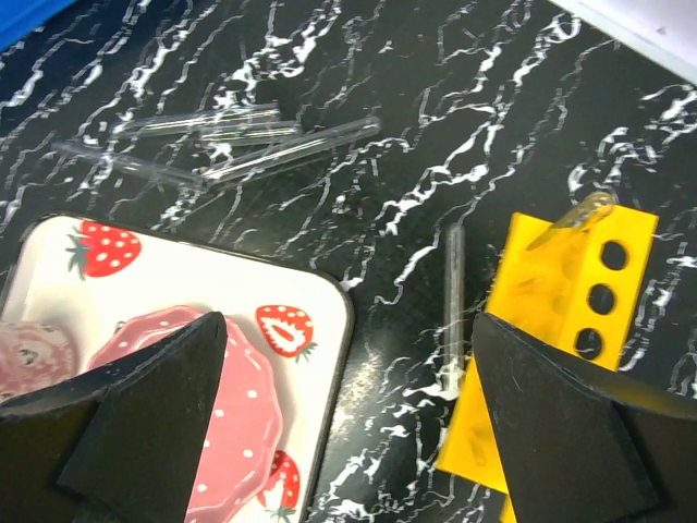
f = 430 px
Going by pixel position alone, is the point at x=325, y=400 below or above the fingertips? below
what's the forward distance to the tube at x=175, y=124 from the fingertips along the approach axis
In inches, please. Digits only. 12.6
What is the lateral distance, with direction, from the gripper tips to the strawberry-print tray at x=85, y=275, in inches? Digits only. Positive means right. -10.6
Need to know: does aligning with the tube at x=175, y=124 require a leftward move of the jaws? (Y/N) Y
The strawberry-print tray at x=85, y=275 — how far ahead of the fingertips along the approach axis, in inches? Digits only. 7.5
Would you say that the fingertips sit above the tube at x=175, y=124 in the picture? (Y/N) N
